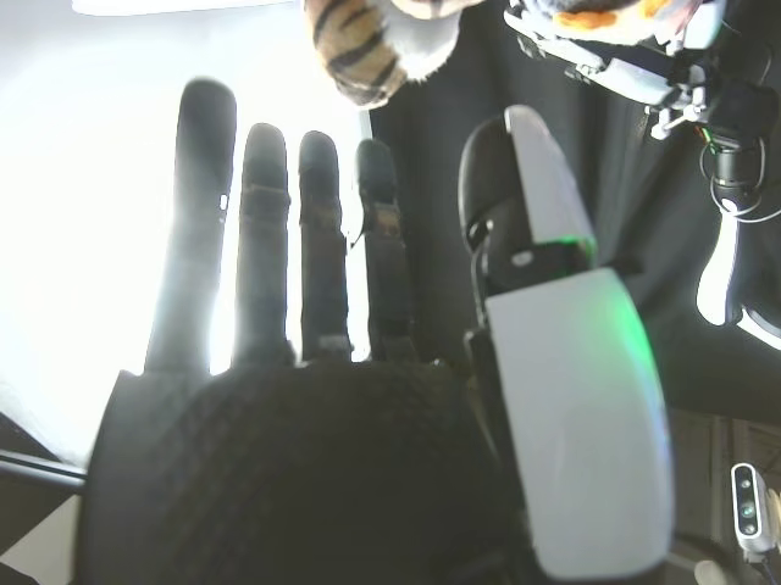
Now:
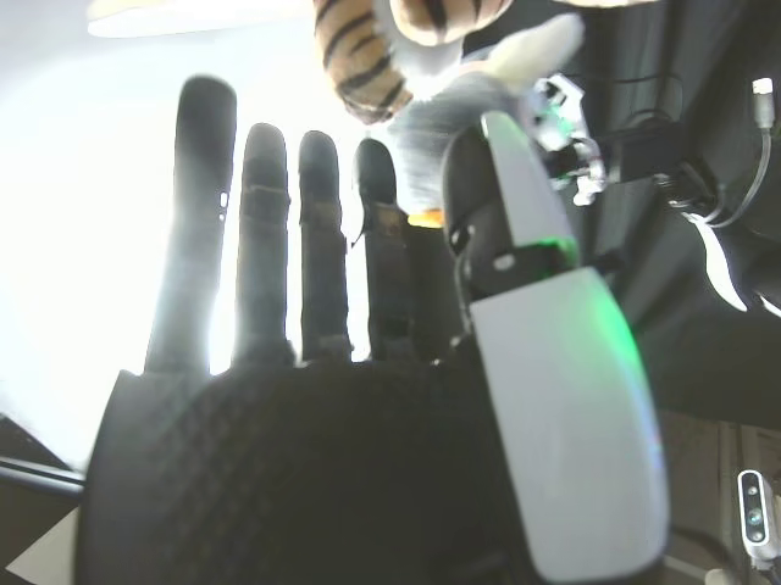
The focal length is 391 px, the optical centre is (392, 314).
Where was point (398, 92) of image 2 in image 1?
[391, 70]
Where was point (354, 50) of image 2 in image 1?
[345, 25]
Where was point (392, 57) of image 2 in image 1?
[385, 32]
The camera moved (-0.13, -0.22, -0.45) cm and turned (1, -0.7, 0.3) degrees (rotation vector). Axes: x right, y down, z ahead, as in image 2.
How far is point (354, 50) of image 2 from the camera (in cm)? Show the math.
Match in image 1: (345, 25)
Lens distortion: too large to triangulate
Estimated depth ≈ 12.1 cm
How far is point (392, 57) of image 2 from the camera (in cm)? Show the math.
Match in image 1: (385, 32)
Lens distortion: too large to triangulate
Estimated depth ≈ 12.1 cm
